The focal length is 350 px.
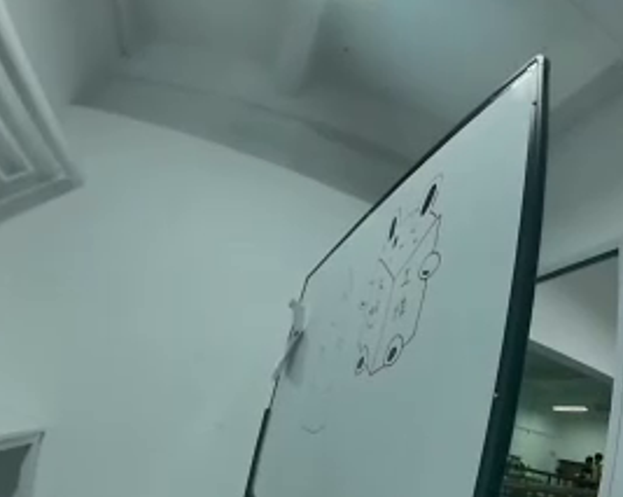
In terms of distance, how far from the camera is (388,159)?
8.618 ft

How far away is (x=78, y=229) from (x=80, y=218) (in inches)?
2.75

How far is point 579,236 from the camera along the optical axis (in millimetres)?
1877

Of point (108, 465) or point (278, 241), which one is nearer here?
point (108, 465)

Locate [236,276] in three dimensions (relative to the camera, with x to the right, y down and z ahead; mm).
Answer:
(-403, 141, 1967)

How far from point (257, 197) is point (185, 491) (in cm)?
165.0

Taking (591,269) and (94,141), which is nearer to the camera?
(591,269)

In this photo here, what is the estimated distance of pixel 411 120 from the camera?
281.4 centimetres

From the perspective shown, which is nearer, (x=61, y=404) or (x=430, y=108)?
(x=61, y=404)

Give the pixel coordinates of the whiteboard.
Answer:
(407, 358)

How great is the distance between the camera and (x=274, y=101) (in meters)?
2.602

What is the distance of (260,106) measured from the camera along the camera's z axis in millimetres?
2565

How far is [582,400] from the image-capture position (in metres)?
2.103

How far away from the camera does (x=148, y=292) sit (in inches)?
72.90

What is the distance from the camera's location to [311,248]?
2111mm

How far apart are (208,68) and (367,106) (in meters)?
1.152

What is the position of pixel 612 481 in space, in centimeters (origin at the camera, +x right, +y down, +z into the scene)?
(125.4, 89.2, 90.0)

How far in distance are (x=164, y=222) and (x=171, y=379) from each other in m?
0.844
